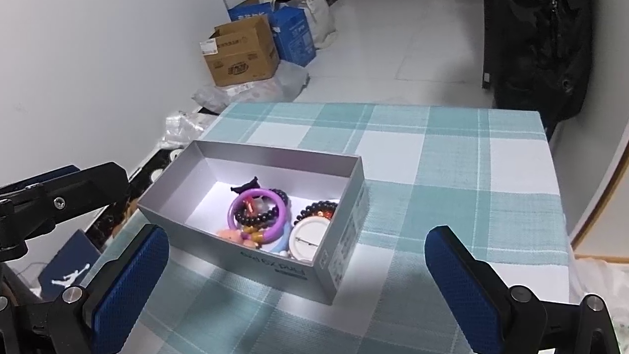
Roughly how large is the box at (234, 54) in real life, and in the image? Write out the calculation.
True span ≈ 28.9 cm
Edges: (206, 62), (274, 43)
Apparent span = √((274 − 206)² + (62 − 43)²) = 71 px
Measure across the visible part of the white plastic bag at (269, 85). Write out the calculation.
True span ≈ 46.2 cm
Edges: (204, 107), (308, 73)
Apparent span = √((308 − 204)² + (107 − 73)²) = 109 px
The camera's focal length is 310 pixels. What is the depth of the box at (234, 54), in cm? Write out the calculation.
Distance from the camera = focal length × true span ÷ apparent span = 310 × 28.9 ÷ 71 = 126.2 cm
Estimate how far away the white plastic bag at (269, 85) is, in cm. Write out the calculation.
Distance from the camera = focal length × true span ÷ apparent span = 310 × 46.2 ÷ 109 = 131.4 cm
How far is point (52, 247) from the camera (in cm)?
73.5
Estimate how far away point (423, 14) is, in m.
1.750
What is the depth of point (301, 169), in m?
0.266
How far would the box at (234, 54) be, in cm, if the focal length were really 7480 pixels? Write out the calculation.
Distance from the camera = focal length × true span ÷ apparent span = 7480 × 28.9 ÷ 71 = 3044.7 cm
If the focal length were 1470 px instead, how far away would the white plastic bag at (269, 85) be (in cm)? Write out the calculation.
Distance from the camera = focal length × true span ÷ apparent span = 1470 × 46.2 ÷ 109 = 623.1 cm
